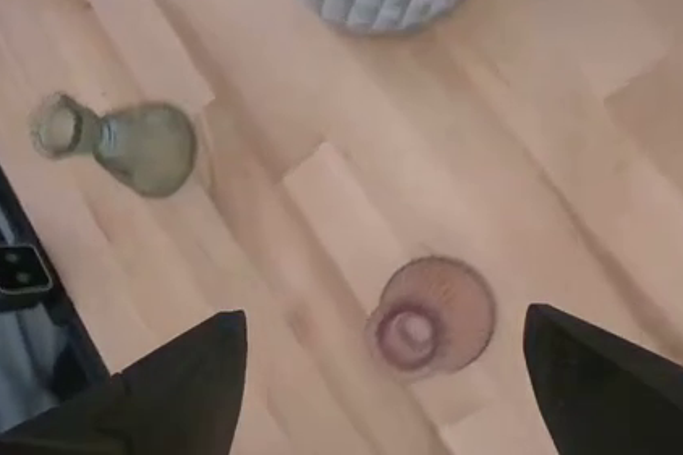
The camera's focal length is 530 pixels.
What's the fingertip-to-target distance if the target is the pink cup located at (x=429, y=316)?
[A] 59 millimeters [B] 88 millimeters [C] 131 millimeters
C
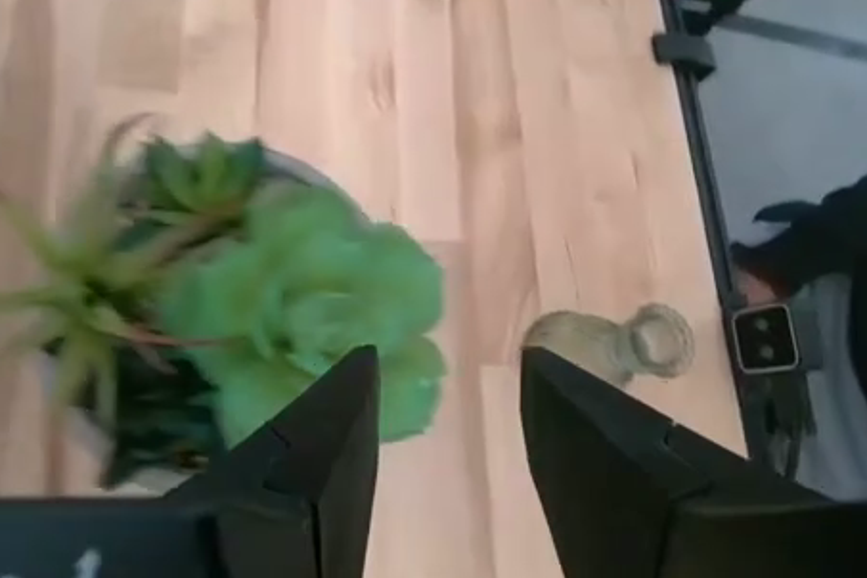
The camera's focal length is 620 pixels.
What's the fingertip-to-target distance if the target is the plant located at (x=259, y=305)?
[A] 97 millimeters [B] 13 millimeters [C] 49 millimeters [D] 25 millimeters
A
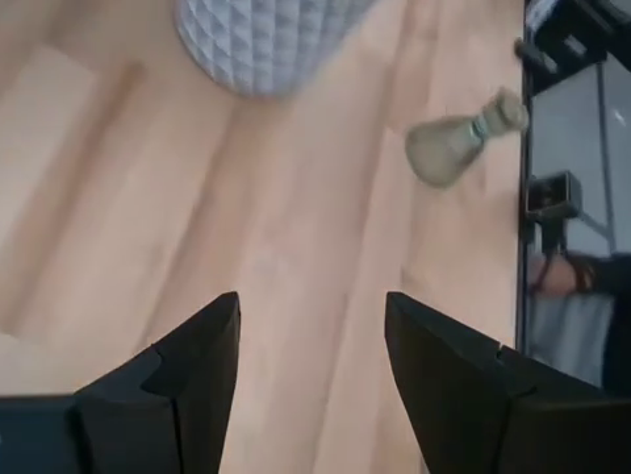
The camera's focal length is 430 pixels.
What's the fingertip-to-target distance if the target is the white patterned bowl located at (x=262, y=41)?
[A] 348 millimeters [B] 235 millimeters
B
